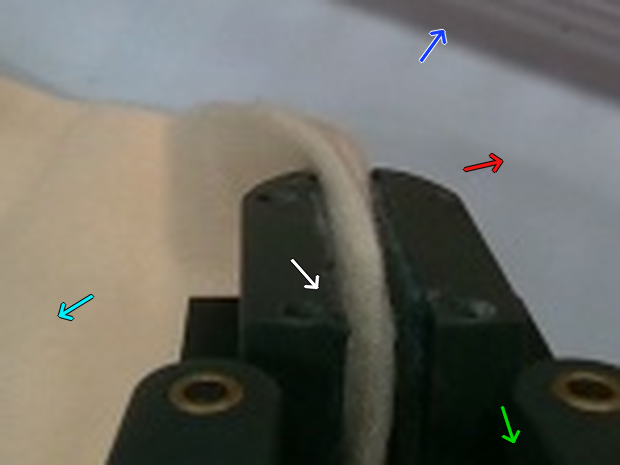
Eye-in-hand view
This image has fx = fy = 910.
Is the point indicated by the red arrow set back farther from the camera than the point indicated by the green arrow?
Yes.
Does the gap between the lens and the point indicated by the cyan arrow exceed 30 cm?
No.
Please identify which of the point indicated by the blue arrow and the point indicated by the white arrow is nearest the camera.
The point indicated by the white arrow.
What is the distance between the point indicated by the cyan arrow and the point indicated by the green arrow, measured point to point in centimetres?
Approx. 7.9 cm.
